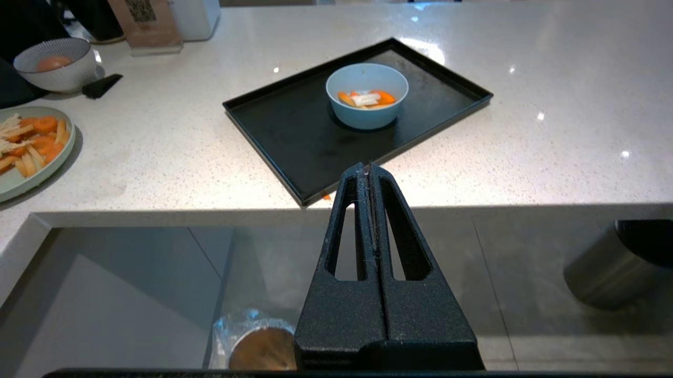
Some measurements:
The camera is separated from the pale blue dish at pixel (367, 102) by 20.6 in.
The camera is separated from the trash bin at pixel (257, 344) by 33.0 in.
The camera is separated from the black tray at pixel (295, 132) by 20.5 in.
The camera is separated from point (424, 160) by 19.2 in.
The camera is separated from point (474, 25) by 29.1 in.
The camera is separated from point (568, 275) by 48.0 in.
